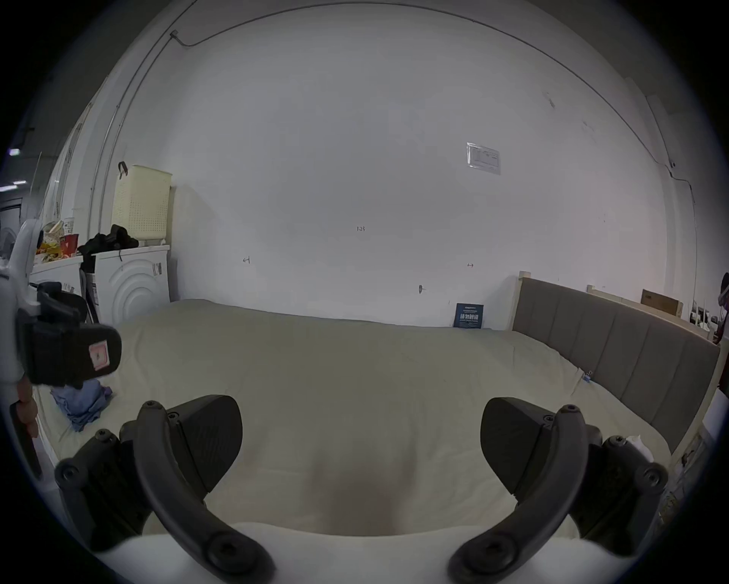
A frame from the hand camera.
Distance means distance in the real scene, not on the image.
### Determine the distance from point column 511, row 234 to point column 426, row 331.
757 mm

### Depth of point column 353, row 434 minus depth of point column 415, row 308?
-761 mm

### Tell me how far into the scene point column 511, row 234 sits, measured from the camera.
1030 mm

